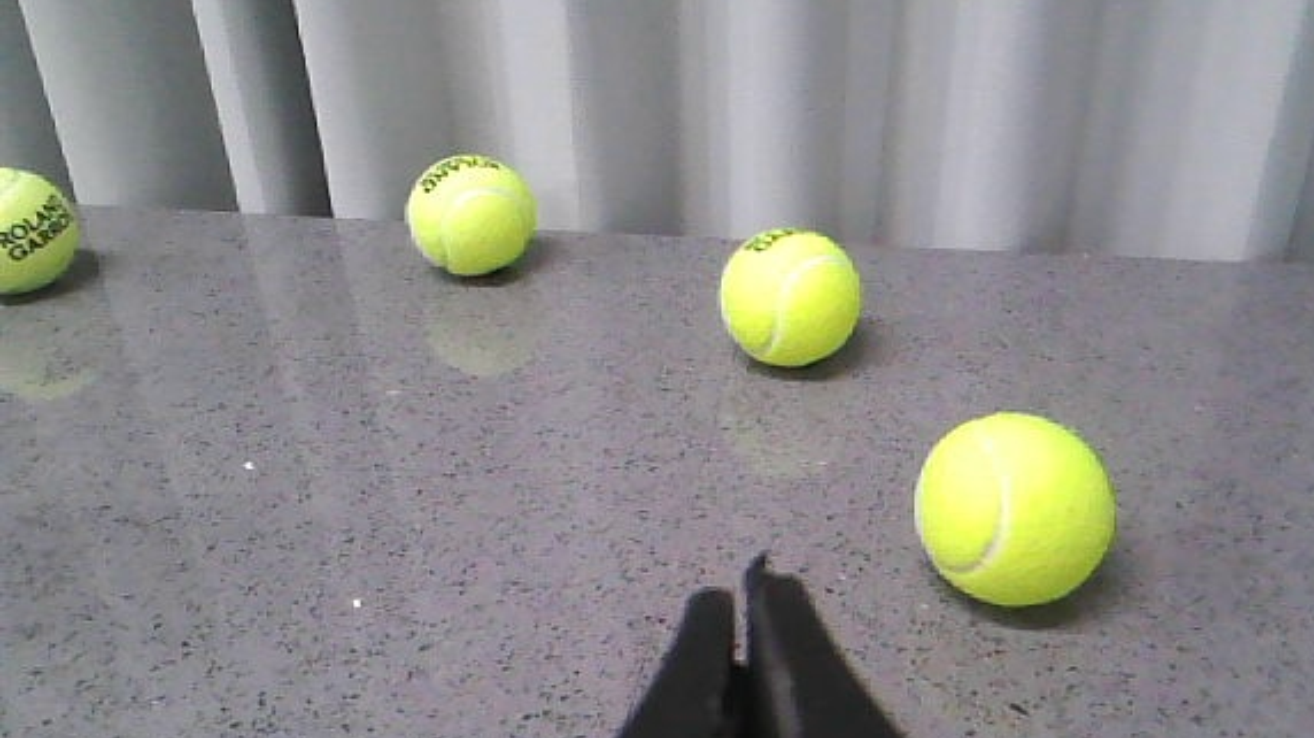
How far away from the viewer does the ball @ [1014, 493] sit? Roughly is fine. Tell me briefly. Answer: The ball @ [1014, 493] lies at roughly 37 centimeters from the camera.
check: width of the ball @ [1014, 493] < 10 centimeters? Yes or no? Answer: Yes
